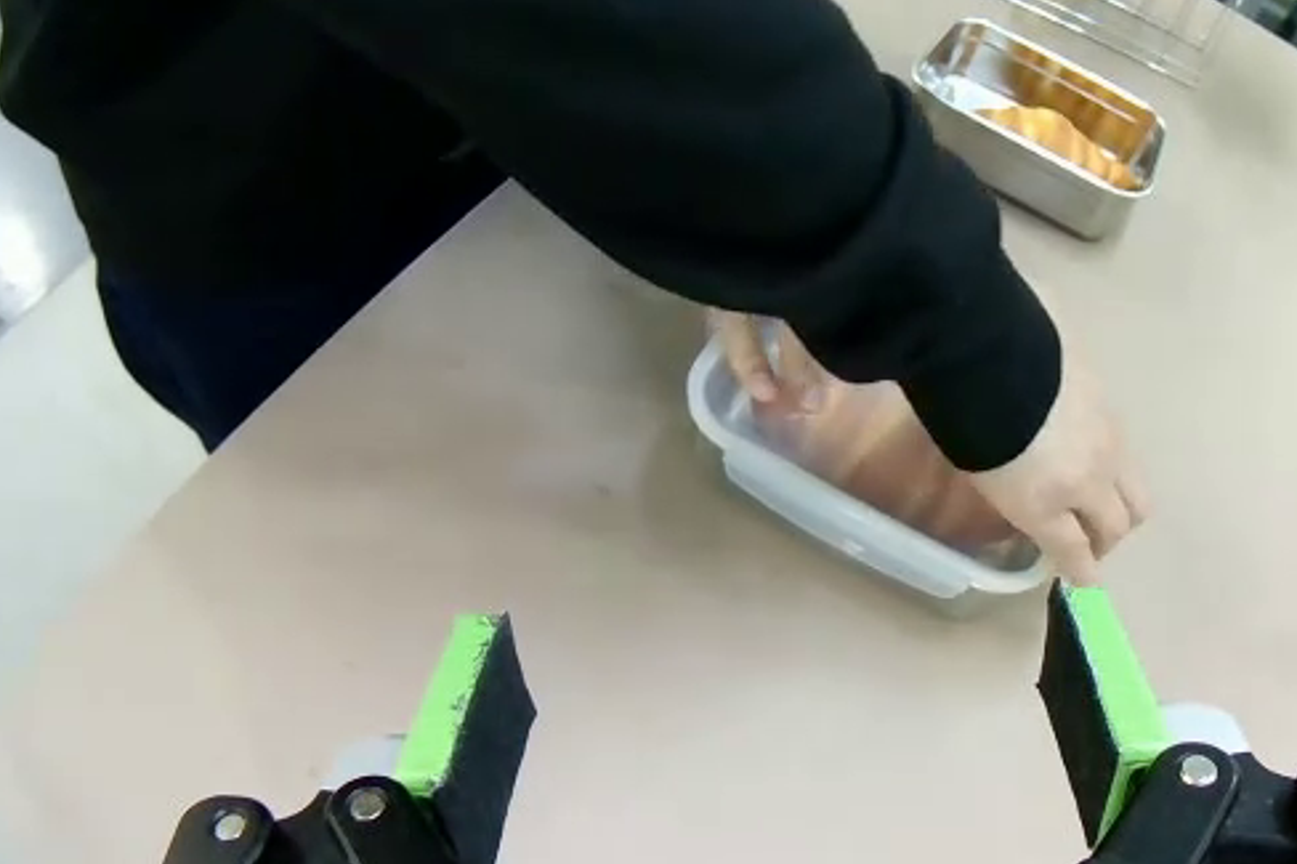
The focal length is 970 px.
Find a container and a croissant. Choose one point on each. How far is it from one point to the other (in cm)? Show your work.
Container: at (835, 519), depth ≈ 42.9 cm
Croissant: at (1043, 126), depth ≈ 64.6 cm
Offset across the image ≈ 28.3 cm
Depth offset = 64.6 - 42.9 = 21.7 cm
Distance = √(offset across the image² + depth offset²) = √(28.3² + 21.7²) = 35.7 cm
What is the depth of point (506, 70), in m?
0.27
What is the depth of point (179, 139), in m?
0.40
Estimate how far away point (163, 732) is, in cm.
33.7
